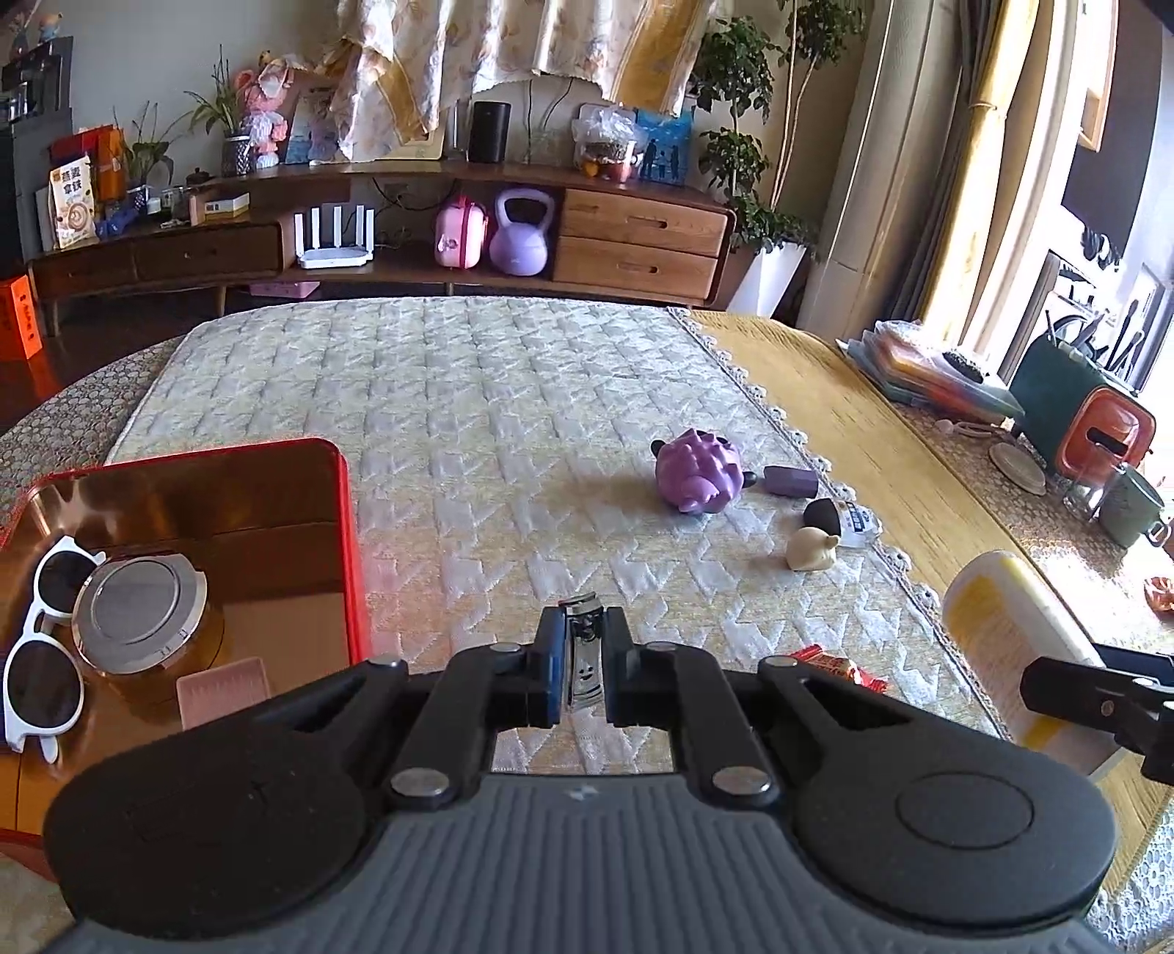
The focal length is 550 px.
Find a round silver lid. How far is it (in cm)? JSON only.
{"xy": [140, 607], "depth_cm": 17.4}
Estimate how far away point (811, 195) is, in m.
1.58
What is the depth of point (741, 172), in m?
1.51
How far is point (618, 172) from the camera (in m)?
1.48
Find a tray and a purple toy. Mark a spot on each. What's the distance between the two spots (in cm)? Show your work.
Tray: at (263, 518), depth ~ 24.5 cm
Purple toy: at (698, 468), depth ~ 30.1 cm
Difference across the image ~ 22.8 cm
Depth difference = 30.1 - 24.5 = 5.6 cm
Total distance = sqrt(difference across the image**2 + depth difference**2) = sqrt(22.8**2 + 5.6**2) = 23.5 cm
